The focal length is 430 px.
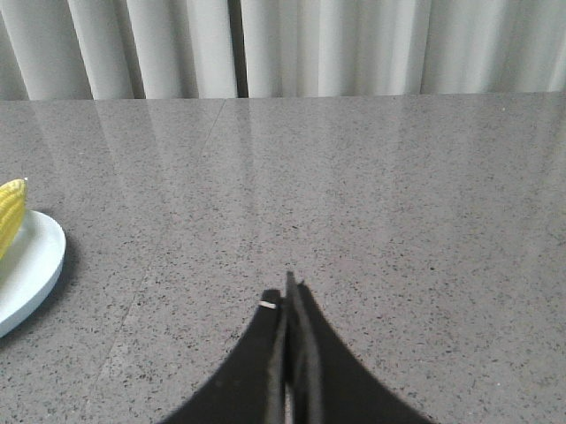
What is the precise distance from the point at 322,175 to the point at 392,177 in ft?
0.25

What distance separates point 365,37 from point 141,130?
0.37 m

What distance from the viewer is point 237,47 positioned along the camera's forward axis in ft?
2.28

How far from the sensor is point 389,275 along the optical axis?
350 mm

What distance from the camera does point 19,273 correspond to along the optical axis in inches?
14.43

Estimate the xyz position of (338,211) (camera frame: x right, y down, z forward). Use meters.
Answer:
(0.057, 0.010, 0.427)

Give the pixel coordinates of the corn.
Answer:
(10,212)

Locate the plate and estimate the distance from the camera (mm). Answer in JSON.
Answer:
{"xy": [34, 261], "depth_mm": 375}

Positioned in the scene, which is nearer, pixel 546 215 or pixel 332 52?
pixel 546 215

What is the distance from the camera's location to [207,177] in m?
0.49

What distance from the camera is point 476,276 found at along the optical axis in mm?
345

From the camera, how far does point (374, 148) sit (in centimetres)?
53.8

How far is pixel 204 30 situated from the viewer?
0.67 m

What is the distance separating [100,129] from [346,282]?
444mm

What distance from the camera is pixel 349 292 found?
335 mm

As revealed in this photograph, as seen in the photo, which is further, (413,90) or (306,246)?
(413,90)

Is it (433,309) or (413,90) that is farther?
(413,90)

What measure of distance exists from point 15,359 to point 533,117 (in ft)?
2.11

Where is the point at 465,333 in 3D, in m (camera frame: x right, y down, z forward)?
(0.127, 0.090, 0.300)
